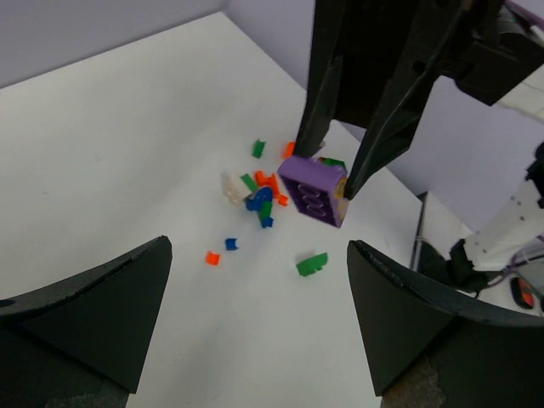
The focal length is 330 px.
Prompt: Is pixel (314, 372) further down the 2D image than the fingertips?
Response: yes

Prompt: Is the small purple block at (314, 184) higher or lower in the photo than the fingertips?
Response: higher

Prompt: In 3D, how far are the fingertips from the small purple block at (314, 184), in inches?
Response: about 1.9 in

